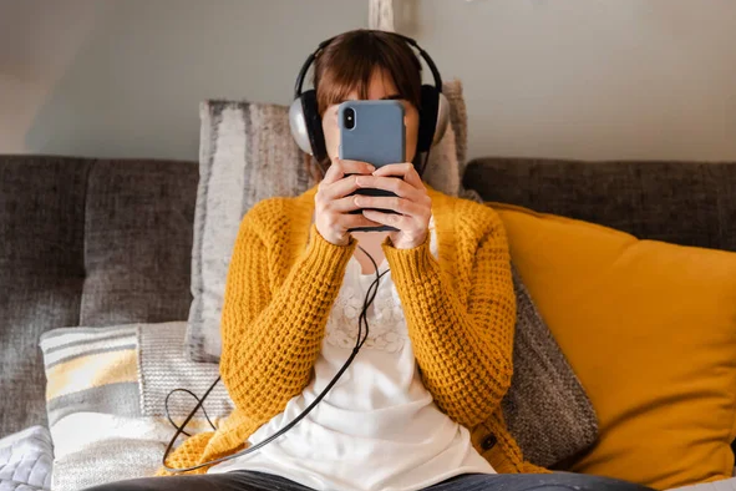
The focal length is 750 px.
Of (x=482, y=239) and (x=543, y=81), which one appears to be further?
(x=543, y=81)

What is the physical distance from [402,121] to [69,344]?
0.77m

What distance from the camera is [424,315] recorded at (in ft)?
3.23

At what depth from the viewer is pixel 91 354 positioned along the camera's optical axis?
4.36ft

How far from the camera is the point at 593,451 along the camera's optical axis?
3.96 ft

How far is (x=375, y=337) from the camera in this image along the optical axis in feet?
3.47

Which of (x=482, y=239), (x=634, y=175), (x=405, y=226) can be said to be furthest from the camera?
(x=634, y=175)

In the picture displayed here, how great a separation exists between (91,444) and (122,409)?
84 mm

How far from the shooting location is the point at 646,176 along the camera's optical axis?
1.47m

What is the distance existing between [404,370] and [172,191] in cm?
66

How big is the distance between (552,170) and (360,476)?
0.78 meters

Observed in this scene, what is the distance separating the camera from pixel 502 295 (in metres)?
1.12

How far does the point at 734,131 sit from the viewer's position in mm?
1704

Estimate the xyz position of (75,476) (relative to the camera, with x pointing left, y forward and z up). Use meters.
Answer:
(0.44, 1.14, -0.35)

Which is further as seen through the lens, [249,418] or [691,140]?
[691,140]

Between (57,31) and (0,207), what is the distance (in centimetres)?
42

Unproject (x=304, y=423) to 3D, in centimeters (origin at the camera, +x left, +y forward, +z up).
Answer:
(8, 100, -24)

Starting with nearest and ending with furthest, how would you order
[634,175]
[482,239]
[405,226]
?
[405,226] < [482,239] < [634,175]

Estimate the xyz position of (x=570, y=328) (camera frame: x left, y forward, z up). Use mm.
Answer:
(-342, 1262, -139)

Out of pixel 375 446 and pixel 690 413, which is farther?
pixel 690 413

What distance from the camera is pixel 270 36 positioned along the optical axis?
1.61 m

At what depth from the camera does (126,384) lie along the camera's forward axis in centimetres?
130

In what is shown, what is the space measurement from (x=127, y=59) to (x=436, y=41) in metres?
0.67
